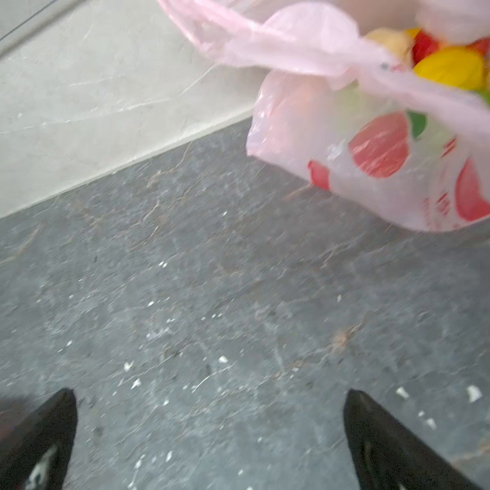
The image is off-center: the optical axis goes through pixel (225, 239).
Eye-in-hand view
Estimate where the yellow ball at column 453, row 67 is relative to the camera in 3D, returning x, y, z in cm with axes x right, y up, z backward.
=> 23.2, 16.0, -26.4
